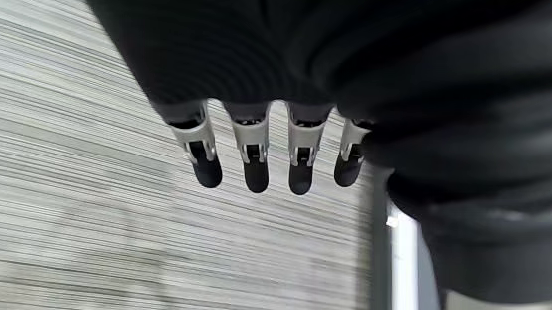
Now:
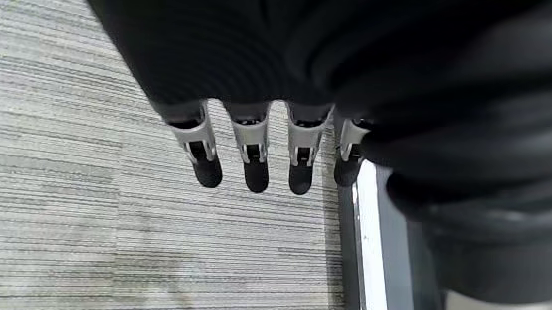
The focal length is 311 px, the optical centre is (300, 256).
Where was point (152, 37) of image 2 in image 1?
on the gripper
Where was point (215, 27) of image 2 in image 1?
on the gripper
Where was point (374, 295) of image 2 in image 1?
out of view
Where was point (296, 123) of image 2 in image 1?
on the gripper
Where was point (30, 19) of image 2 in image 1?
hidden
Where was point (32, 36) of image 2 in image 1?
hidden
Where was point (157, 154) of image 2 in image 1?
hidden
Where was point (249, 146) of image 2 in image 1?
on the gripper
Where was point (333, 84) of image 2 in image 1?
on the gripper
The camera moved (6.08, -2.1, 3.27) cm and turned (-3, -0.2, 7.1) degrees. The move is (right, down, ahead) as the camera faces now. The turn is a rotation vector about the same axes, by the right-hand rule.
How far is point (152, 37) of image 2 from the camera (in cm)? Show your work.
In image 1: it moves with the camera, so can't triangulate
Depth ≈ 6.7 cm
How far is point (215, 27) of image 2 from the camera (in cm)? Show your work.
In image 1: it moves with the camera, so can't triangulate
Depth ≈ 6.3 cm
